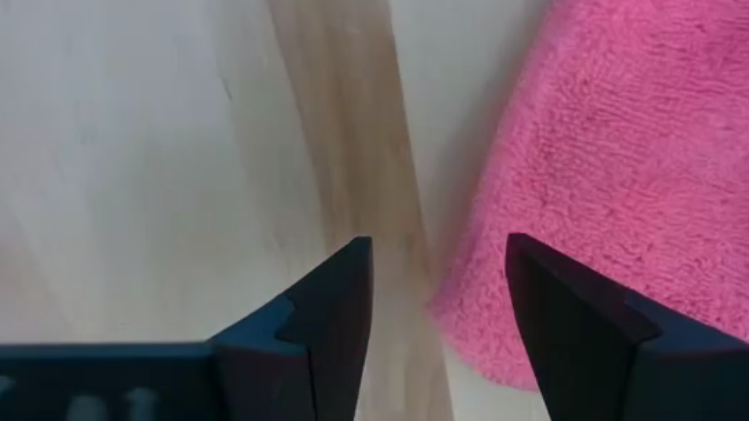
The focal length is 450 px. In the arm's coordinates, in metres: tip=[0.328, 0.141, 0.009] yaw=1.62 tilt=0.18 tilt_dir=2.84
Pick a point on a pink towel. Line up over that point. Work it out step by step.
Pink towel: pixel (658, 170)
Where the gripper would land: (429, 235)
Offset right in the image ≈ 0.062 m
Offset up in the image ≈ 0.018 m
Image right, in the arm's axes = (cos(yaw), sin(yaw)) = (cos(1.62), sin(1.62)) = (-0.049, 0.999)
Image up, in the arm's axes = (-sin(yaw), cos(yaw)) = (-0.999, -0.049)
Move = offset right × image right + offset up × image up = 0.062 × (-0.049, 0.999) + 0.018 × (-0.999, -0.049) = (-0.021, 0.061) m
New position = tip + move = (0.328, 0.141) + (-0.021, 0.061) = (0.307, 0.202) m
Length of the move = √((-0.021)² + 0.061²) = 0.065 m
Lined up to begin with (within 0.02 m)? 0.065 ≥ 0.02, so no
